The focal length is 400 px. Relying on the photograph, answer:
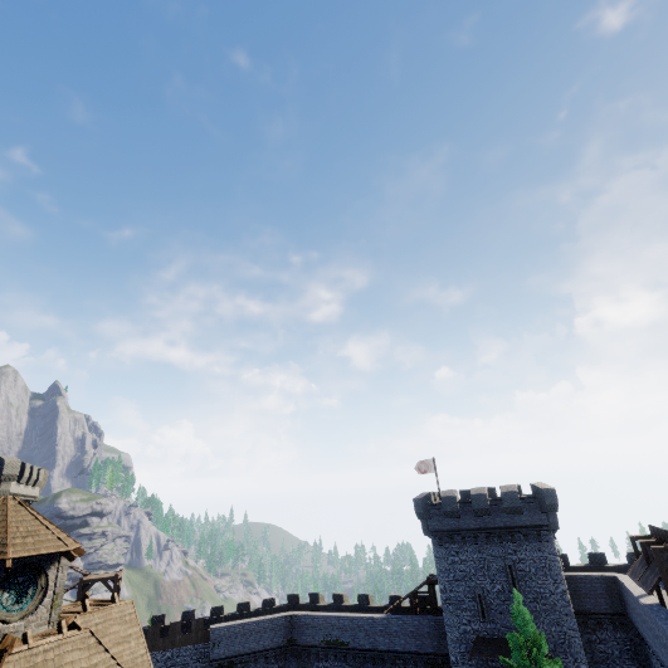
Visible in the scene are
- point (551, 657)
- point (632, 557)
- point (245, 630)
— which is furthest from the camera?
point (245, 630)

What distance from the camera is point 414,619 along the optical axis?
124ft

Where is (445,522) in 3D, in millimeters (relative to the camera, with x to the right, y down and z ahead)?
(9899, 16937, 36104)

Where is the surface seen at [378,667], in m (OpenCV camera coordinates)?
(4.09, 31.47, 38.20)

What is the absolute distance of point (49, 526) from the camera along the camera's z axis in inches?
700

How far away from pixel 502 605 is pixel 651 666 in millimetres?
10198

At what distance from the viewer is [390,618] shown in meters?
38.6

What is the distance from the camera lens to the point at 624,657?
103 feet

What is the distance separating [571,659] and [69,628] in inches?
1335

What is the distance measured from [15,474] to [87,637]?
1138 inches

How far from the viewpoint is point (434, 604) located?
39494mm

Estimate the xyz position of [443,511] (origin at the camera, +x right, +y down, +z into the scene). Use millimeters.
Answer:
(9659, 15904, 36025)

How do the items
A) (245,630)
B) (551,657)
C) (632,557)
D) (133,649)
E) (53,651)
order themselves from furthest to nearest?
(245,630), (632,557), (551,657), (133,649), (53,651)

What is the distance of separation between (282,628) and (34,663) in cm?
3477

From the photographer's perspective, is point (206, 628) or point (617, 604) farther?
point (206, 628)

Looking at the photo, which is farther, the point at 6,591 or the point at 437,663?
the point at 437,663

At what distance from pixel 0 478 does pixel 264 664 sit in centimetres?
3081

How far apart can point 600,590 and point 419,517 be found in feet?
47.9

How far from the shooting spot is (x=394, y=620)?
38430mm

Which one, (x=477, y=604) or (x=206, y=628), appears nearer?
(x=477, y=604)

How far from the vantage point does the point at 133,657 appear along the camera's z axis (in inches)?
726

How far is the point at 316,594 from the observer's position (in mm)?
46230

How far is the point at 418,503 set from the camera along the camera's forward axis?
122ft
